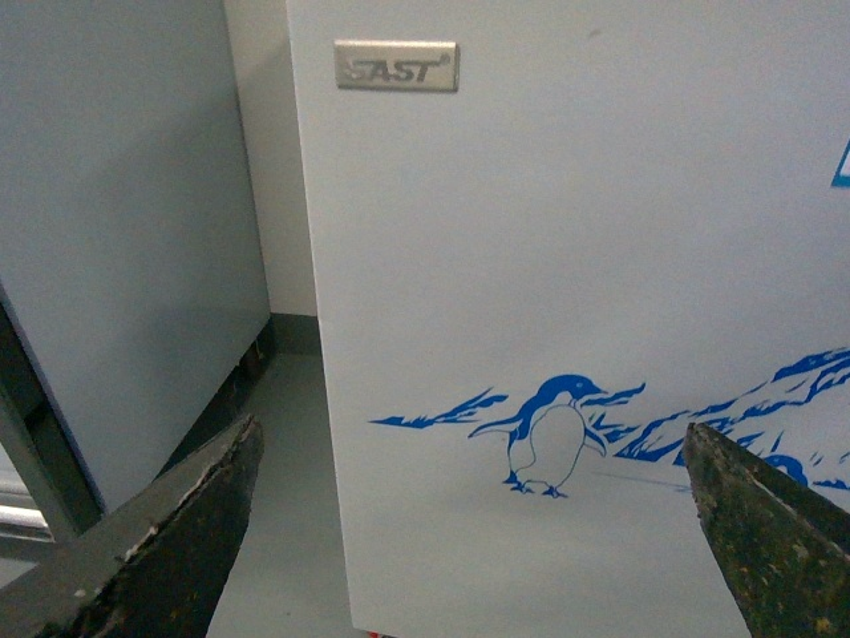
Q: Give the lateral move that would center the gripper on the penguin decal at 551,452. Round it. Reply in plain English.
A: It's 9 centimeters right.
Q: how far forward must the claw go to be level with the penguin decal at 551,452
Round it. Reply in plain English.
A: About 24 centimeters, forward only.
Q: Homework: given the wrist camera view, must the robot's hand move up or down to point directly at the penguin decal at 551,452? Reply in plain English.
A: Down, in the camera frame.
